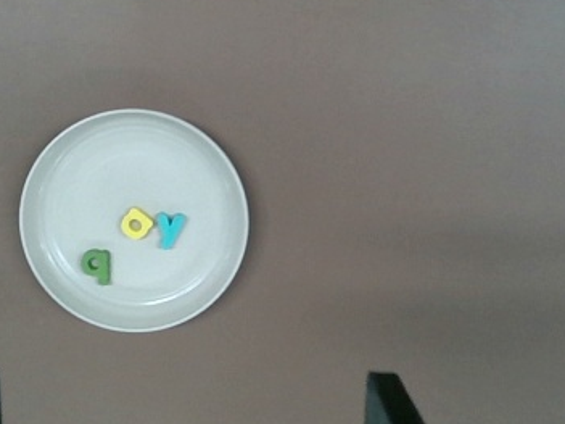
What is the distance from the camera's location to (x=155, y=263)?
0.564m

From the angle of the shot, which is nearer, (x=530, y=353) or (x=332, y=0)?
(x=332, y=0)

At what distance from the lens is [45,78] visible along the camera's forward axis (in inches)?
20.62

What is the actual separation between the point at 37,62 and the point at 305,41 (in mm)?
234

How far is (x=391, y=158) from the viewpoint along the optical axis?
563 mm

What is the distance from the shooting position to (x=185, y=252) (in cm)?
56.4

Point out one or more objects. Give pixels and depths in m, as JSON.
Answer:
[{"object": "beige plate", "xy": [137, 158], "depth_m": 0.541}]

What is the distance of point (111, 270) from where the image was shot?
56.2 centimetres

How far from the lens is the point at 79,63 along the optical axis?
523mm

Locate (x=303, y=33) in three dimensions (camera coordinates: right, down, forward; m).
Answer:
(0.018, -0.155, 0.533)

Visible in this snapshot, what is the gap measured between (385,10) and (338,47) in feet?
0.167

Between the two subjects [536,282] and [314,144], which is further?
[536,282]

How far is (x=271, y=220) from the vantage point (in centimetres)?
56.7

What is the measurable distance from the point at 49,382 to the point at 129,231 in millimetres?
172

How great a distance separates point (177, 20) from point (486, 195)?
317mm

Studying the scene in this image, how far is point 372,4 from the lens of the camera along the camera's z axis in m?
0.532

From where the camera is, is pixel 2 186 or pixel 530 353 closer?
pixel 2 186

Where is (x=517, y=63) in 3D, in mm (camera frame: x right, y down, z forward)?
(205, -131, 554)
